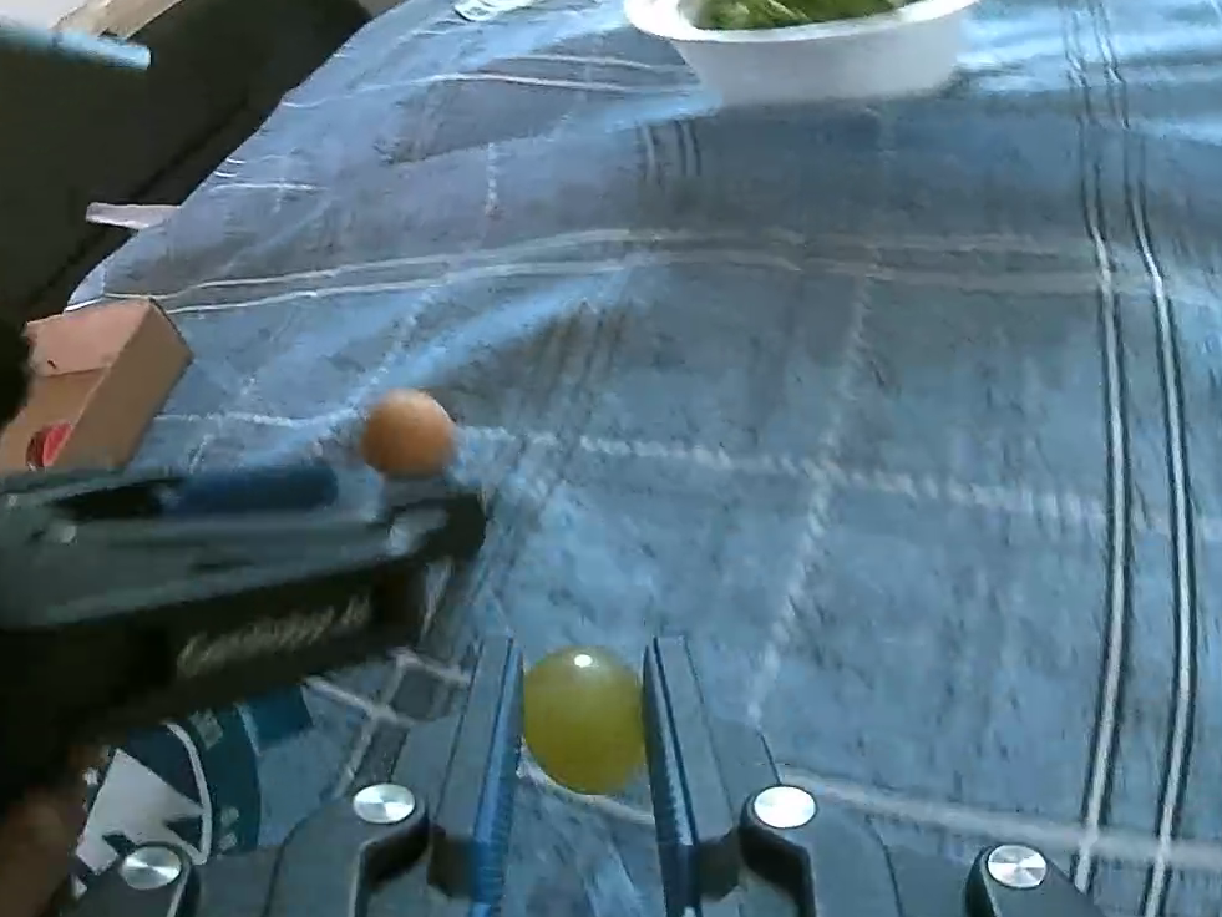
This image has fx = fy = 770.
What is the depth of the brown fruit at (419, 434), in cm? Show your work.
True size ≈ 2.7 cm
Edges: (360, 434), (456, 434)
Size in pixels = 456 − 360 = 96 px
Depth = focal length × true size / size in pixels = 770 × 2.7 / 96 = 21.7 cm
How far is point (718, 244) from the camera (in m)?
0.235
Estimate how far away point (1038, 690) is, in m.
0.123
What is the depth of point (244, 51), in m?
1.062
